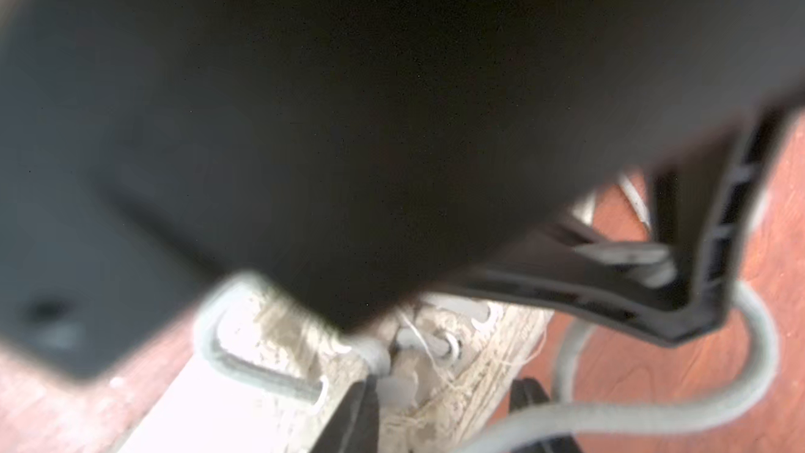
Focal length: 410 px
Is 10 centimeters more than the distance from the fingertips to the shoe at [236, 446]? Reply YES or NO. YES
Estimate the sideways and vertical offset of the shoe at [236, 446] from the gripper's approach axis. left: 5.8 centimeters / down: 2.5 centimeters
